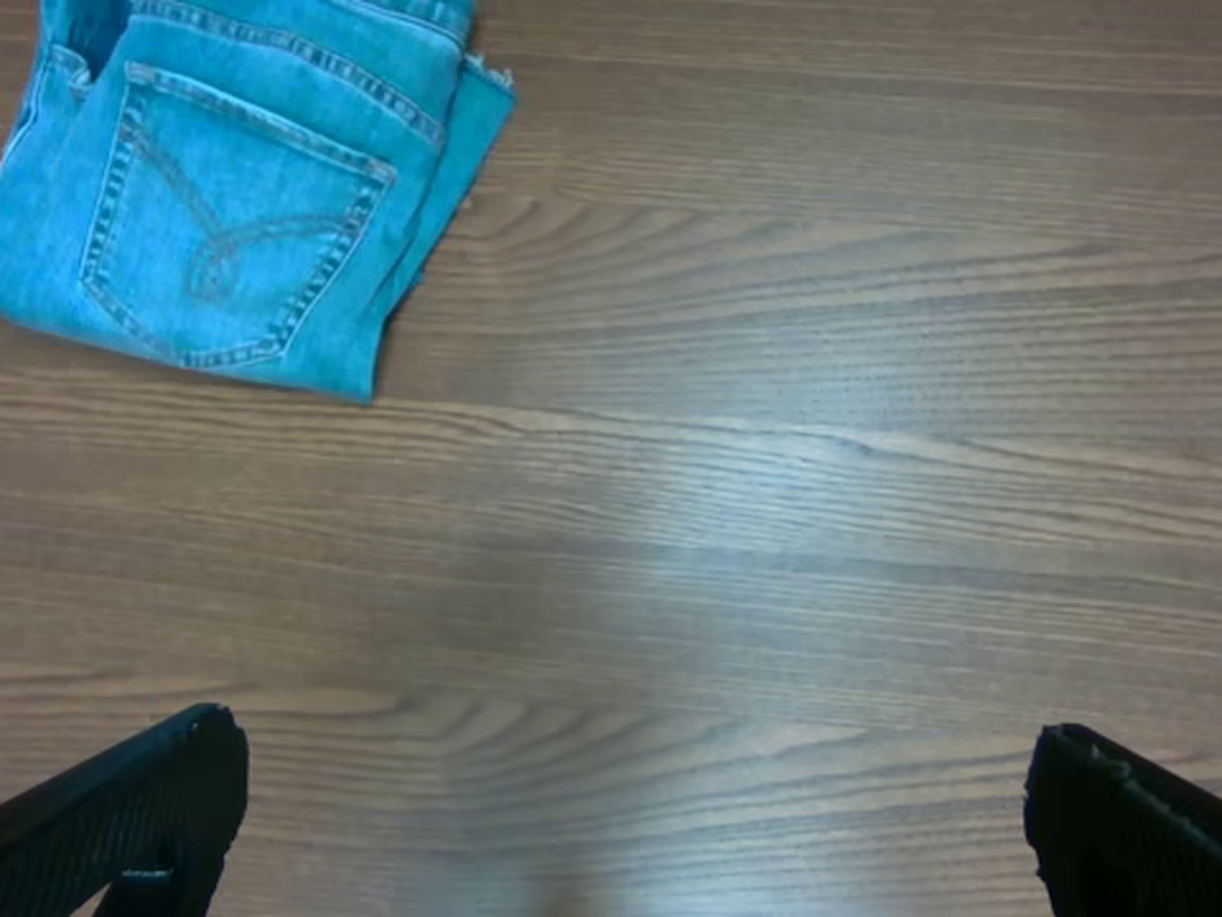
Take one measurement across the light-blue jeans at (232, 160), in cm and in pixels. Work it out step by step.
Physical span ~ 23.8 cm
Edge pixels: (21, 108), (451, 215)
Span in the image = sqrt((451 - 21)**2 + (215 - 108)**2) = 443 px
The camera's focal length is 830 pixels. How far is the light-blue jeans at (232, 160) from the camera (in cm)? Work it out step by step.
Distance = focal length * physical span / span in the image = 830 * 23.8 / 443 = 44.6 cm
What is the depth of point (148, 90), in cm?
41.6
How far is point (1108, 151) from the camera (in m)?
0.483
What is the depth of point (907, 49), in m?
0.490
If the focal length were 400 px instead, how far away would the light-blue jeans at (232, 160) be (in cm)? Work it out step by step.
Distance = focal length * physical span / span in the image = 400 * 23.8 / 443 = 21.5 cm
